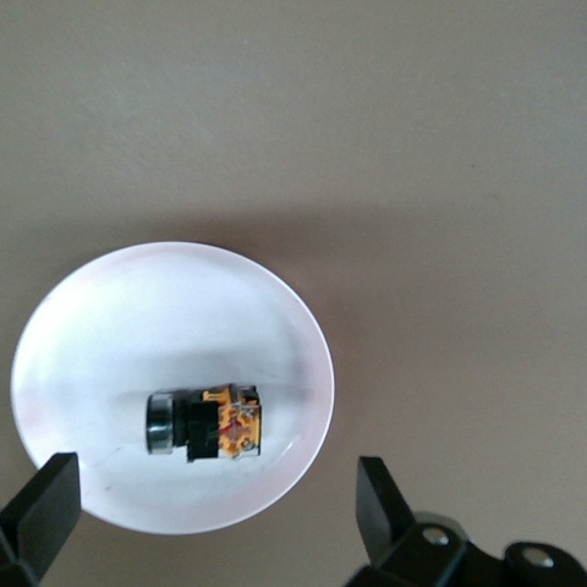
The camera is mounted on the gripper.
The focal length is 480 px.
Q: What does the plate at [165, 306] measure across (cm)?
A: Around 18.4 cm across.
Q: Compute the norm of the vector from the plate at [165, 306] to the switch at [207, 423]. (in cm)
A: Approximately 7.1 cm.
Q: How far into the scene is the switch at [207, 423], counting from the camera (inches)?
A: Close to 10.5 in.
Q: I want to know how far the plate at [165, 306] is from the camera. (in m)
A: The depth is 0.275 m.
